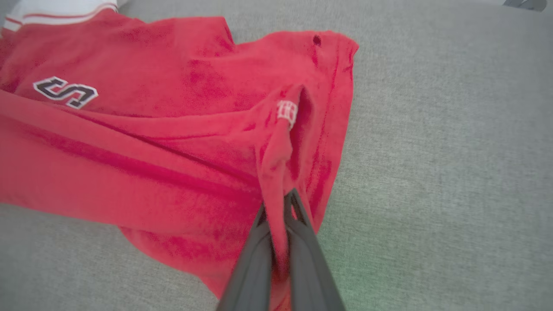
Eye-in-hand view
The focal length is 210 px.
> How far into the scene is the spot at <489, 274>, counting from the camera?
~12.8 cm
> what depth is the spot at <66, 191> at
~14.7 cm
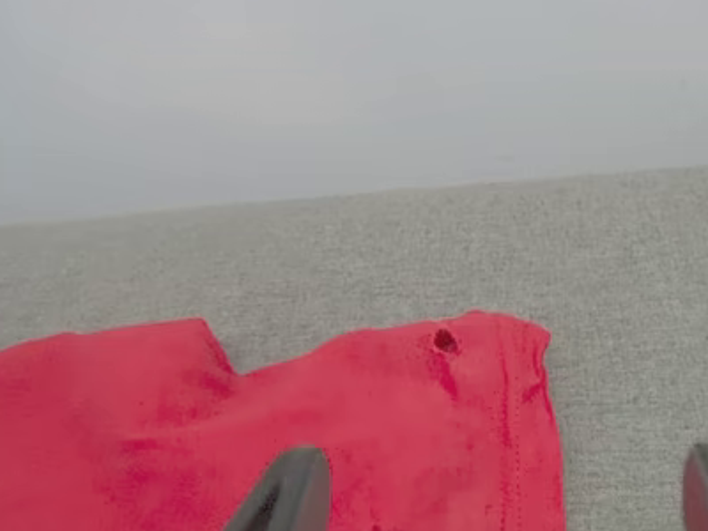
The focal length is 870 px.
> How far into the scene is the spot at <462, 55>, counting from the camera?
~50.9 cm
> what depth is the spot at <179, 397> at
~27.9 cm
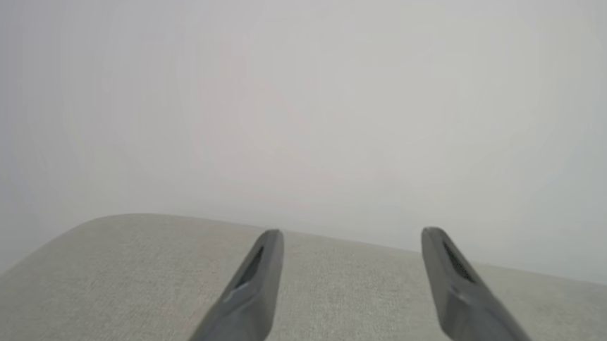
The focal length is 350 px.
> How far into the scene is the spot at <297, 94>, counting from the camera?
~55.6 cm
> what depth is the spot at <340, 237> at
~63.2 cm
